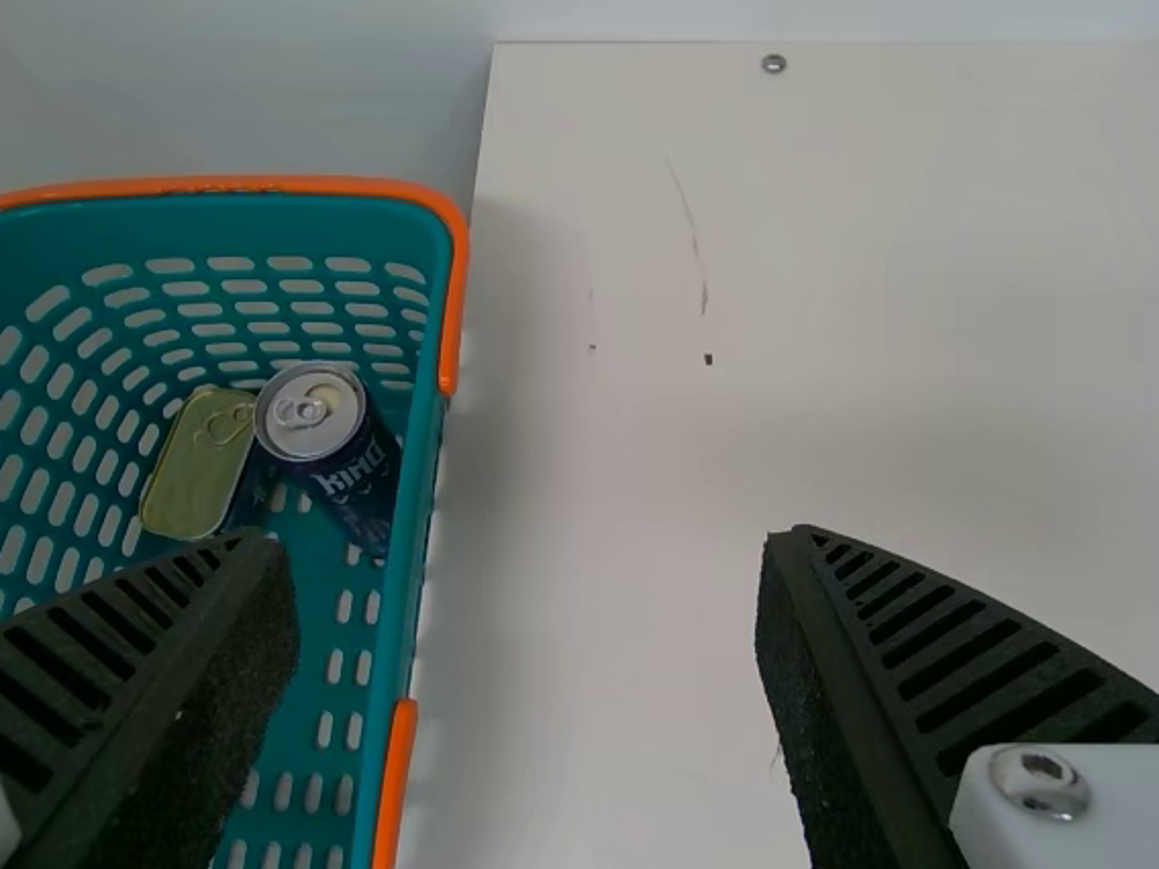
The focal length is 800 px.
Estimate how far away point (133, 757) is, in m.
0.075
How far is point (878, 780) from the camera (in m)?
0.075
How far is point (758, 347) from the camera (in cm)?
39.7
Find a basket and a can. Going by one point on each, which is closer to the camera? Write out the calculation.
Basket: pixel (86, 304), depth ≈ 44.4 cm
Can: pixel (319, 423), depth ≈ 37.5 cm
Depths: 37.5 < 44.4
Closer: can
